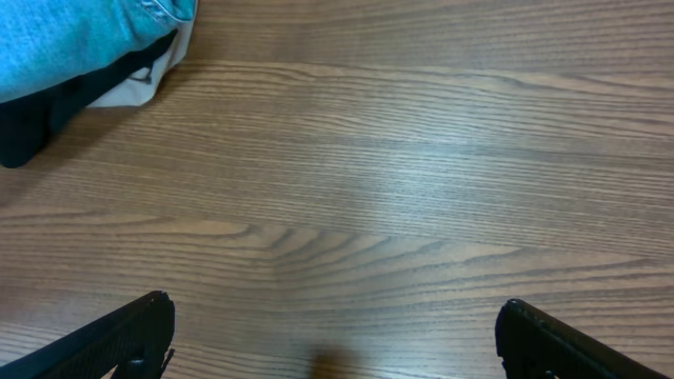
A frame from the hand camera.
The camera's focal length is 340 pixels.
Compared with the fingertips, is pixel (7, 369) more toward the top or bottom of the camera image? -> Pixel (7, 369) is nearer the bottom of the camera image than the fingertips.
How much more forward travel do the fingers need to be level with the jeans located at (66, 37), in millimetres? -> 172 mm.
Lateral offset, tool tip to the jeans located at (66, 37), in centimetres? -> Should be 17.8 cm to the left.
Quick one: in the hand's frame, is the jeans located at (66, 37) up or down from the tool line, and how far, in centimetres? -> Move 6.5 cm up.
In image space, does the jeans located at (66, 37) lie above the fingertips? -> Yes.
